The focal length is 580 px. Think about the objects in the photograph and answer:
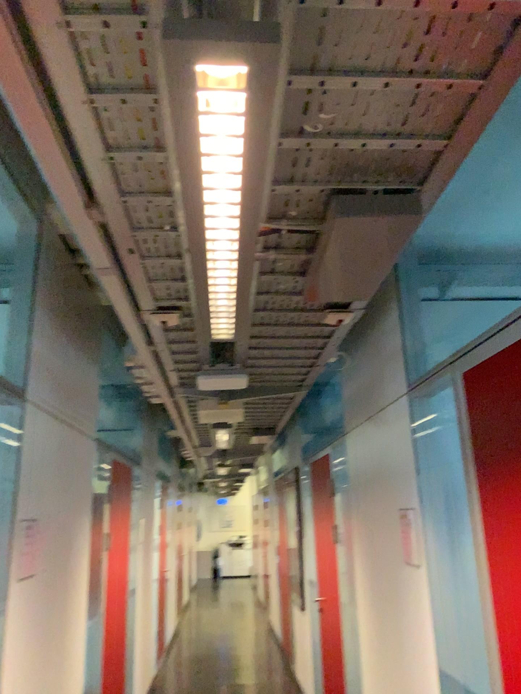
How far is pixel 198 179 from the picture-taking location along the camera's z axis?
103cm

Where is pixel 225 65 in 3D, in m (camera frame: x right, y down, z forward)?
(-0.04, -0.36, 0.76)

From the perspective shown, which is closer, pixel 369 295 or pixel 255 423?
pixel 369 295

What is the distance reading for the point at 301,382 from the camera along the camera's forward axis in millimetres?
2938

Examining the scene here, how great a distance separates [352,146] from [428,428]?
1437mm

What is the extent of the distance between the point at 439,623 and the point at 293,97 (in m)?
1.90

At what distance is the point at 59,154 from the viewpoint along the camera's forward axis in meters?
1.10

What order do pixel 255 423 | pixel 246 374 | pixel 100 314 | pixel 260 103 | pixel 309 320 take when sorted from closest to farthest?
pixel 260 103 < pixel 309 320 < pixel 246 374 < pixel 100 314 < pixel 255 423

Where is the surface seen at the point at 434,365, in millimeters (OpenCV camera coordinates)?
(664, 100, 2203)

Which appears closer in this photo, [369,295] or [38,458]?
[369,295]

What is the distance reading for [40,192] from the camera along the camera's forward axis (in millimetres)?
2229

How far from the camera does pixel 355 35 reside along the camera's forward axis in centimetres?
82

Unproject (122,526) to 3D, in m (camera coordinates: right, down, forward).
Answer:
(-0.96, 1.31, 4.07)

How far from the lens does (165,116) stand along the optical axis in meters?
0.94

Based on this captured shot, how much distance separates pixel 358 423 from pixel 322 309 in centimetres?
149

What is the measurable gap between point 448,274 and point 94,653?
2.76m

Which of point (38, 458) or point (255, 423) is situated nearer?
point (38, 458)

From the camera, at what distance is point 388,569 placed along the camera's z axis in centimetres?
269

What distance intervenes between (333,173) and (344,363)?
91.6 inches

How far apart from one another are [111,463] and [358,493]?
161 centimetres

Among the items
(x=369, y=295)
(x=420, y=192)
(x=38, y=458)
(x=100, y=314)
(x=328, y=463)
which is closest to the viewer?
(x=420, y=192)

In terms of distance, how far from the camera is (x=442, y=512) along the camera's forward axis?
2141 millimetres

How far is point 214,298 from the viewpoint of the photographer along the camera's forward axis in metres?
1.60
